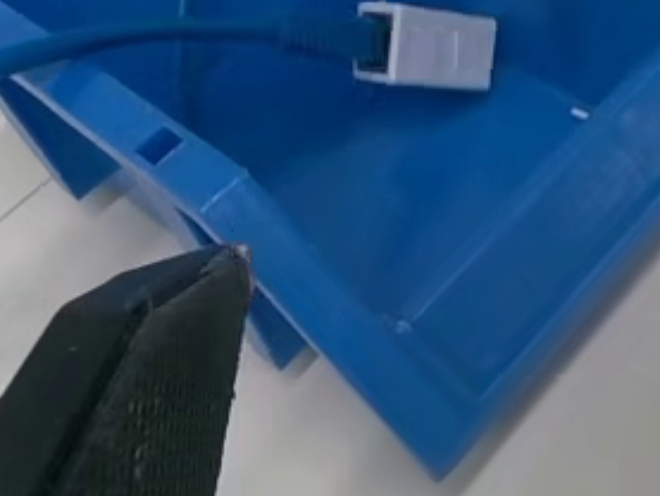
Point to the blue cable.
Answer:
(27, 63)

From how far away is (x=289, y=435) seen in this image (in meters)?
0.213

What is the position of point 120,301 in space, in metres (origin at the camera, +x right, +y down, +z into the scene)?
(-0.017, 0.004, 0.084)

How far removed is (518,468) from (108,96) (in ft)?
0.356

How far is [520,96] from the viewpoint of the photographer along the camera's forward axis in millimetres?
246

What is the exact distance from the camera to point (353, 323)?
0.155 m

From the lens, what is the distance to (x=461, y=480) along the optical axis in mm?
195

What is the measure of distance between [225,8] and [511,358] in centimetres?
15.6

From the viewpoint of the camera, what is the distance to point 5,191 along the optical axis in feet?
0.951

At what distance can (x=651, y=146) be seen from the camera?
18.0 cm

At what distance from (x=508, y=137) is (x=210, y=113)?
85 mm

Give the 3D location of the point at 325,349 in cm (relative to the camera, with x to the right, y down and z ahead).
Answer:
(0.0, 1.6, 15.6)

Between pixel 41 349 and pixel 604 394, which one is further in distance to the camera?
pixel 604 394

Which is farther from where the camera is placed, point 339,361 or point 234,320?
point 339,361

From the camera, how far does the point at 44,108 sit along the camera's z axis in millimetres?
244

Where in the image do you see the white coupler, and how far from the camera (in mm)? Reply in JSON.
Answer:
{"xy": [427, 44], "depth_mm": 236}

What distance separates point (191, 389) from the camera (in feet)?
0.291

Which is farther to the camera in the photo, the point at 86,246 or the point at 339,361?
the point at 86,246

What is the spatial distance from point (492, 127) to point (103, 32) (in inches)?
3.89
